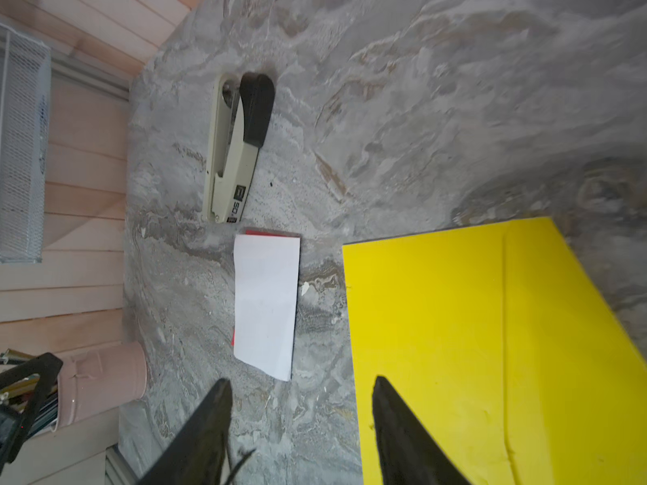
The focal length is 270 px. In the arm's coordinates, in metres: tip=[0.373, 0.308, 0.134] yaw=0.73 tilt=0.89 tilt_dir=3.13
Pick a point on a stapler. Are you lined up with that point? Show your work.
Stapler: at (242, 105)
Going straight down, the gripper lands at: (413, 330)
Error right in the picture ~ -0.149 m
Error up in the picture ~ 0.188 m
Picture right, in the arm's axes = (cos(yaw), sin(yaw)) = (cos(0.73), sin(0.73)) = (0.745, 0.667)
Picture up, in the arm's axes = (-sin(yaw), cos(yaw)) = (-0.667, 0.745)
Move = error right * picture right + error up * picture up = -0.149 * (0.745, 0.667) + 0.188 * (-0.667, 0.745) = (-0.236, 0.041) m
Target = tip + move = (0.373, 0.308) + (-0.236, 0.041) = (0.137, 0.349) m
Length of the move = sqrt((-0.236)**2 + 0.041**2) = 0.240 m
Lined up (within 0.02 m)? 0.240 >= 0.02, so no
